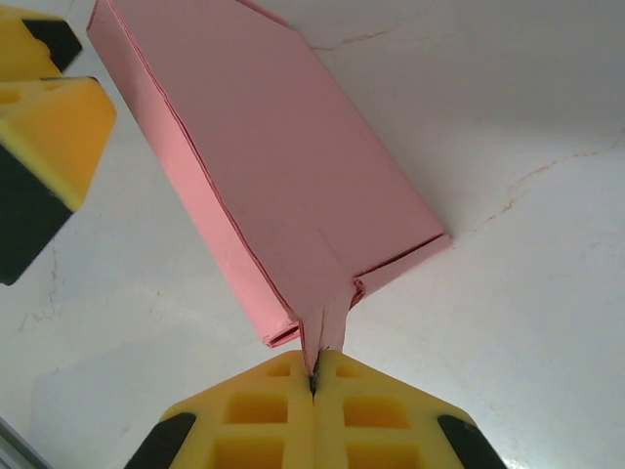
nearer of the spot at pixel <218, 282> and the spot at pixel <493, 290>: the spot at pixel <493, 290>
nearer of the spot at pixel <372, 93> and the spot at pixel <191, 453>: the spot at pixel <191, 453>
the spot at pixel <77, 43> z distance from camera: 173 mm
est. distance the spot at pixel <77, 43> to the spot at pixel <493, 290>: 224 mm
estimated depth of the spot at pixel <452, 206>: 188 mm
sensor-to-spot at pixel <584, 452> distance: 168 mm
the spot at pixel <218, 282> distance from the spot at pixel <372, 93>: 156 mm
